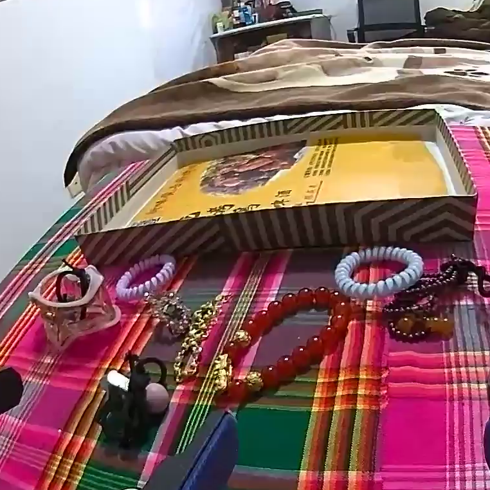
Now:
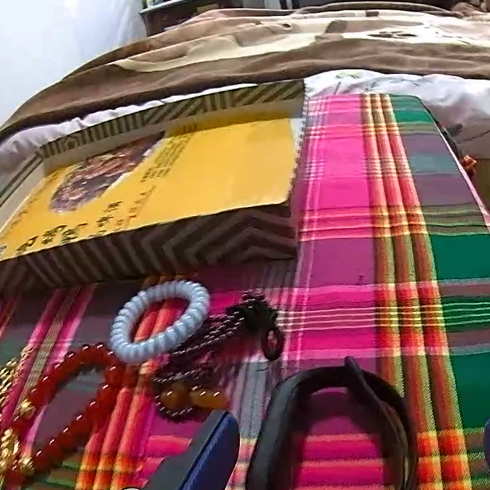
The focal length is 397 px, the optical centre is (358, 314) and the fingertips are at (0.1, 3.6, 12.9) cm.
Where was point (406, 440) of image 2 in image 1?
out of view
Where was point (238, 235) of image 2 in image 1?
[435, 218]
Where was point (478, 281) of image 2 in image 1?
out of view
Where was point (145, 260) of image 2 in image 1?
[349, 232]
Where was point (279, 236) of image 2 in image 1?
[466, 222]
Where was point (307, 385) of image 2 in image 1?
out of view
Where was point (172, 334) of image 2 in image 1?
[398, 280]
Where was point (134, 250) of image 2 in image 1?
[344, 221]
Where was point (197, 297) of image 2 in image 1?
[412, 257]
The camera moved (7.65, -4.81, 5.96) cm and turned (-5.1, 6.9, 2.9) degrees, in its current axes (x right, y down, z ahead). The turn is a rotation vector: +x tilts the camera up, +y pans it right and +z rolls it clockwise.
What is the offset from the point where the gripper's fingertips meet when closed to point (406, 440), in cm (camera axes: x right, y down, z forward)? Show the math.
Same point in image 1: out of view, so can't triangulate
Depth by eye ≈ 12.4 cm
Right of the camera ≈ 1.6 cm
Down from the camera ≈ 4.1 cm
From the fingertips = (right, down, depth) - fingertips = (1.6, 4.1, 12.4) - (0.1, 3.6, 12.9) = (1.5, 0.5, -0.5) cm
Is that point where the fingertips would close? yes
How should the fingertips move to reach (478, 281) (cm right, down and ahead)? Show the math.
Same point in image 1: out of view, so can't triangulate
Depth by eye ≈ 18.9 cm
Right of the camera ≈ 6.0 cm
Down from the camera ≈ -1.6 cm
From the fingertips = (right, down, depth) - fingertips = (6.0, -1.6, 18.9) - (0.1, 3.6, 12.9) = (5.9, -5.2, 6.0) cm
Is that point where the fingertips would close? no
